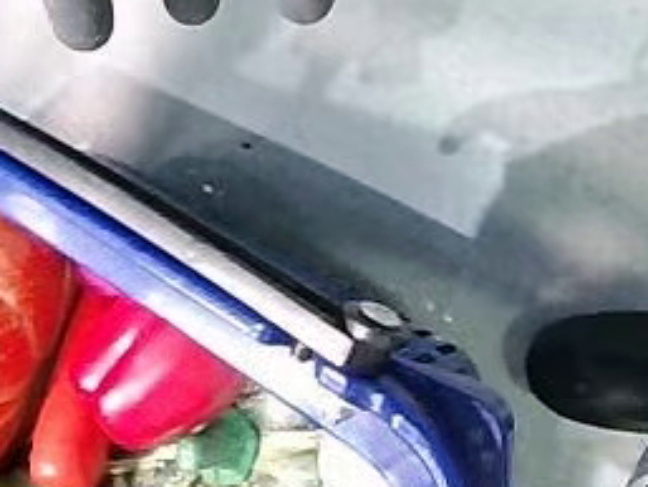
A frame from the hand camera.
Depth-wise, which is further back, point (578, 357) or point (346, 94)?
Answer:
Point (346, 94) sits farther back.
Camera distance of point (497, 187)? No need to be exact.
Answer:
It's about 61 cm away.
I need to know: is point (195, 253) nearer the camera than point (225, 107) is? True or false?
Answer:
true
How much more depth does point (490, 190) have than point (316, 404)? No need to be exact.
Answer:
Point (490, 190) is 36 cm farther back.
